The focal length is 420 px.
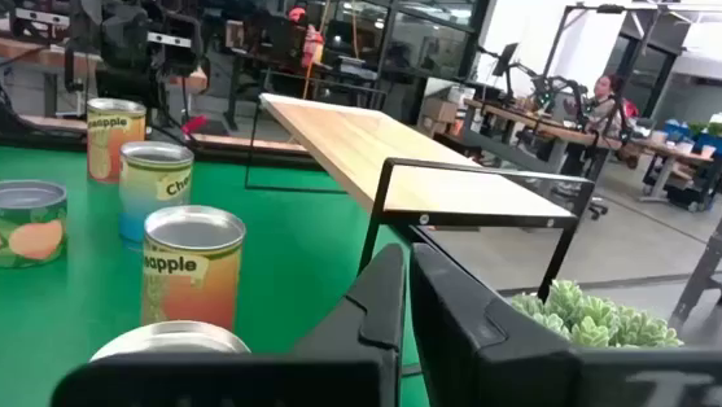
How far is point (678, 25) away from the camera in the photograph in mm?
4186

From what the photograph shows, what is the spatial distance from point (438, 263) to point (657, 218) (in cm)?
462.8

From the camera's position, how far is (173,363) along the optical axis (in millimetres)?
36

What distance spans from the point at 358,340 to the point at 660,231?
429.7cm

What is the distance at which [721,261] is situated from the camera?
101.53 inches

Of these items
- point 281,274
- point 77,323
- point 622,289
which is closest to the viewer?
point 77,323

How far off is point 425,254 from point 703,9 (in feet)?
17.967

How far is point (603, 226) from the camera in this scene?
3347 millimetres

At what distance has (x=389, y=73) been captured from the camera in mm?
4462

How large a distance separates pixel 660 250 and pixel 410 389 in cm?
353.1

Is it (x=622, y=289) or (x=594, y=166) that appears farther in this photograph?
(x=594, y=166)

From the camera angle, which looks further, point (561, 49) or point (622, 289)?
point (561, 49)

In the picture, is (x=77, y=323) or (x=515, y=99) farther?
(x=515, y=99)

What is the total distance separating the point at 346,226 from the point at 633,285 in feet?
8.289

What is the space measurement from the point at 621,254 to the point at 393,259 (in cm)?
328.6

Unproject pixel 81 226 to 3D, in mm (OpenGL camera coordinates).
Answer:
(-304, -25, -465)

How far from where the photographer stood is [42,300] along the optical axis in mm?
354

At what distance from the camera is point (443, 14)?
4501 mm

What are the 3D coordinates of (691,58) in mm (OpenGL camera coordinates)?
(3479, 1519, -4252)

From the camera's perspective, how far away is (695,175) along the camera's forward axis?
4178 mm

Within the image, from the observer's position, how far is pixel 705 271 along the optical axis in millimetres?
2480

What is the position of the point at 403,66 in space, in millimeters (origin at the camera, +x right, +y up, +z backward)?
(465, 1476, -4514)

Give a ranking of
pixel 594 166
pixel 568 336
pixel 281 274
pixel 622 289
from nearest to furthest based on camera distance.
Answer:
pixel 568 336 → pixel 281 274 → pixel 622 289 → pixel 594 166
